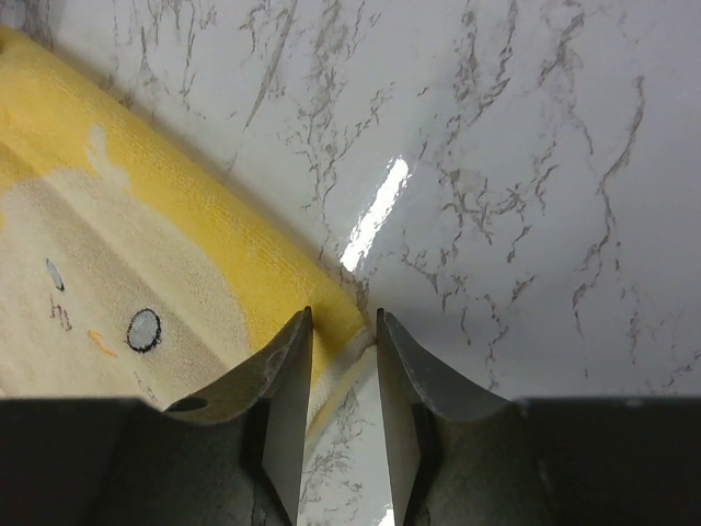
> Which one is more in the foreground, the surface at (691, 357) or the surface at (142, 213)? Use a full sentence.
Of the surface at (691, 357) and the surface at (142, 213), the shallower in depth is the surface at (691, 357).
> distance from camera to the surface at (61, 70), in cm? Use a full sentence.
From the viewpoint of this photo, the surface at (61, 70) is 19.7 cm away.
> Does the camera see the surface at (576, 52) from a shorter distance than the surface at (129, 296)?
Yep
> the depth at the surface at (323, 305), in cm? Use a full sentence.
The range from the camera to the surface at (323, 305) is 15.2 cm.
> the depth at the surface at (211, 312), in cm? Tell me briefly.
The scene depth at the surface at (211, 312) is 17.9 cm.
